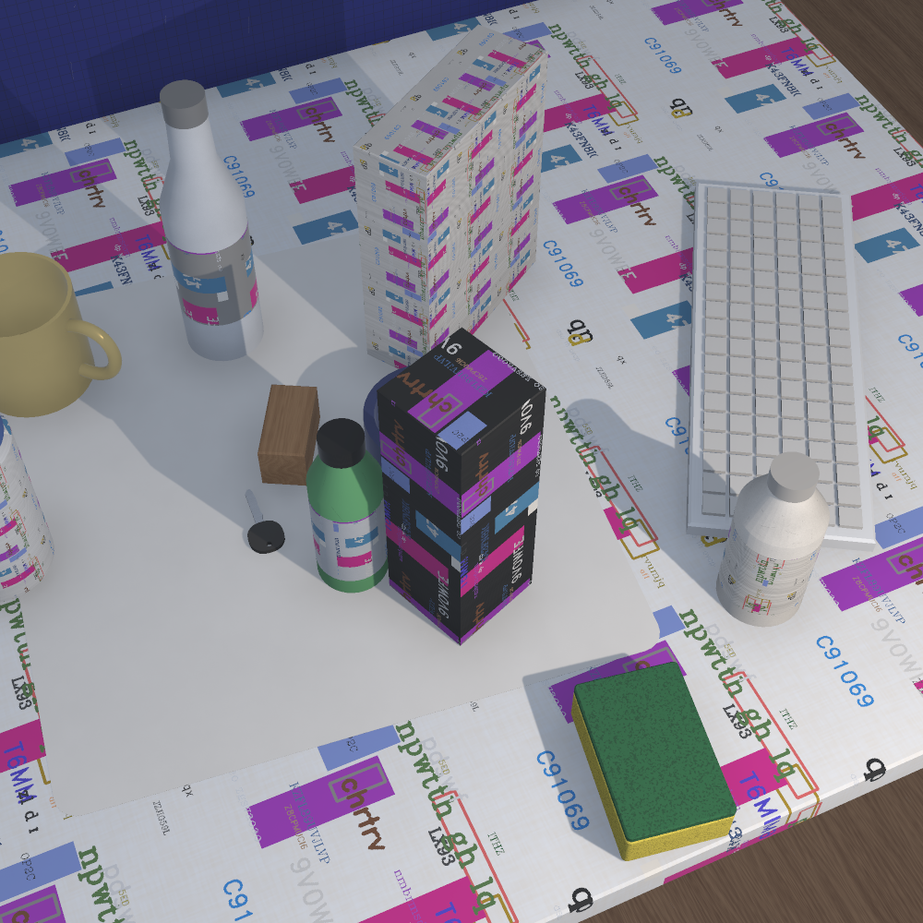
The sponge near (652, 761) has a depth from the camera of 89 cm.
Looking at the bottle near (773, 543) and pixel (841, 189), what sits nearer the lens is the bottle near (773, 543).
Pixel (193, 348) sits 114 cm from the camera.
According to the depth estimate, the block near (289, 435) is 104 cm from the camera.
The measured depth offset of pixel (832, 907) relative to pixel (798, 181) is 52 cm.
